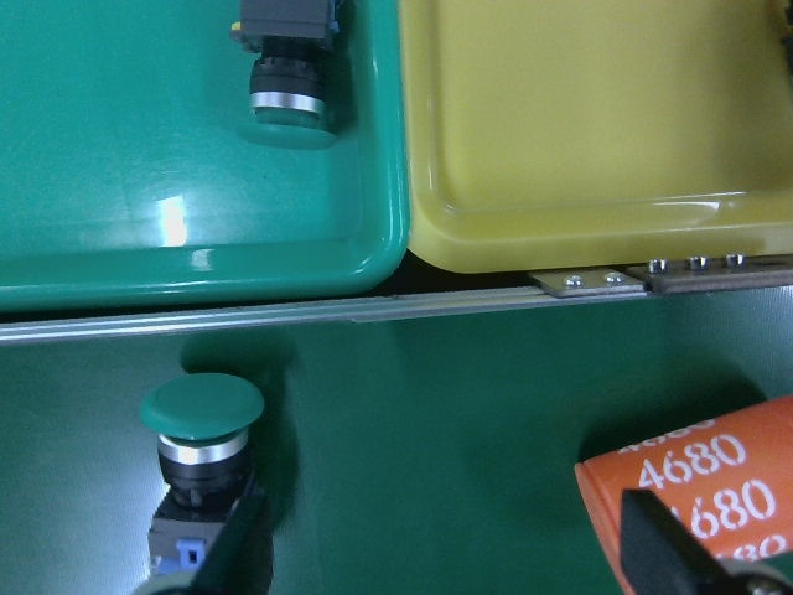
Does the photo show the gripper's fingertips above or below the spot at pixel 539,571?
above
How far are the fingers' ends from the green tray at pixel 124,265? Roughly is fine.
18 centimetres
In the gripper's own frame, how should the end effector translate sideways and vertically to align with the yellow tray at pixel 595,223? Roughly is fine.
right by 7 centimetres; up by 8 centimetres
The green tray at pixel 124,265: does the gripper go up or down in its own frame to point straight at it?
up
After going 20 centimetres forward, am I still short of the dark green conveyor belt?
no
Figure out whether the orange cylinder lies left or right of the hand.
right
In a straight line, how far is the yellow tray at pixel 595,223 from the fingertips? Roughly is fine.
14 centimetres
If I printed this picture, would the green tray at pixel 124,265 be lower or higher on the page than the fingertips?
higher
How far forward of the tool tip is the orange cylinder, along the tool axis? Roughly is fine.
6 centimetres
